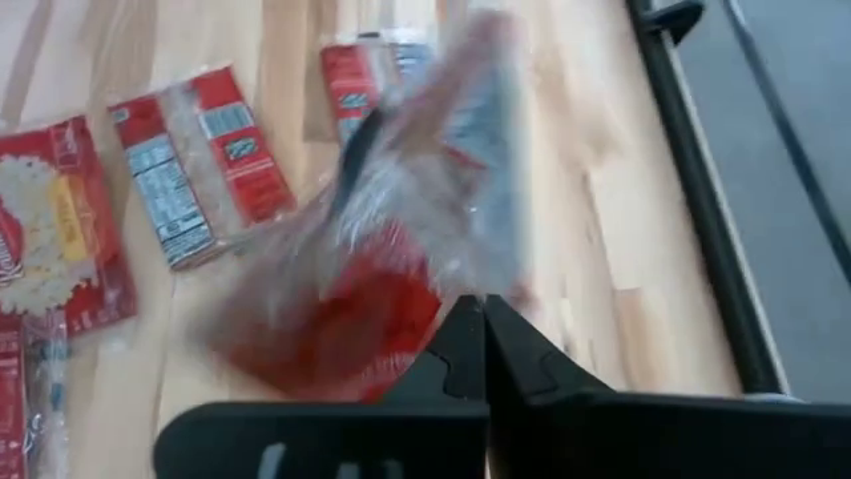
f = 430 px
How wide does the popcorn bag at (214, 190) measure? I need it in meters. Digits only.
0.100
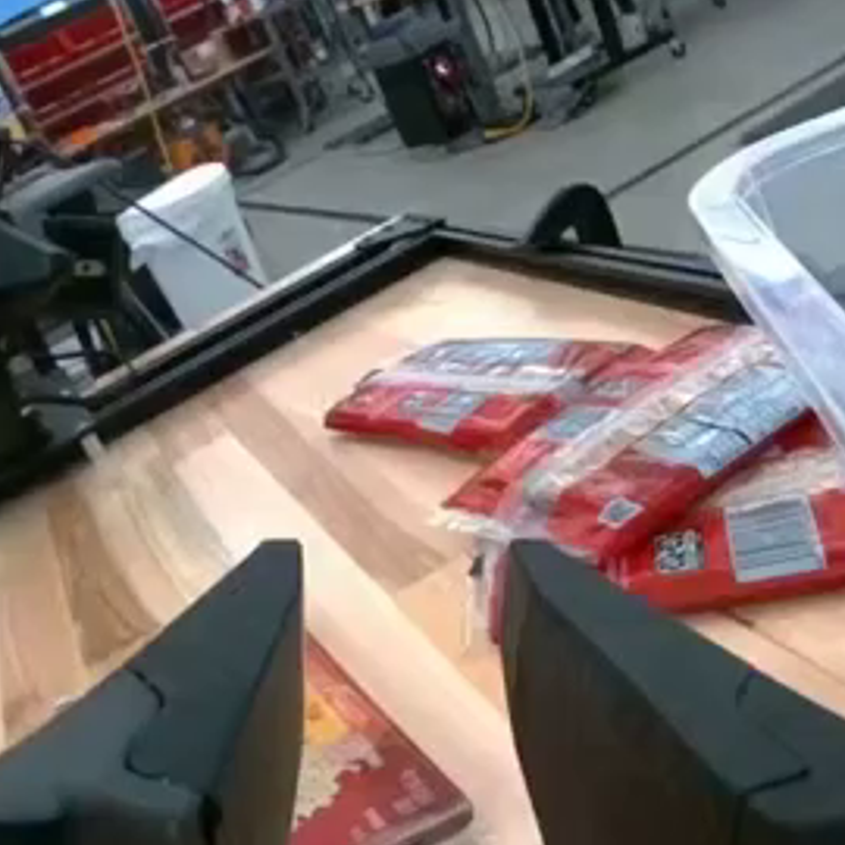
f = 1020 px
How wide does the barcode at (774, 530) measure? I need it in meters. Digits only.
0.028
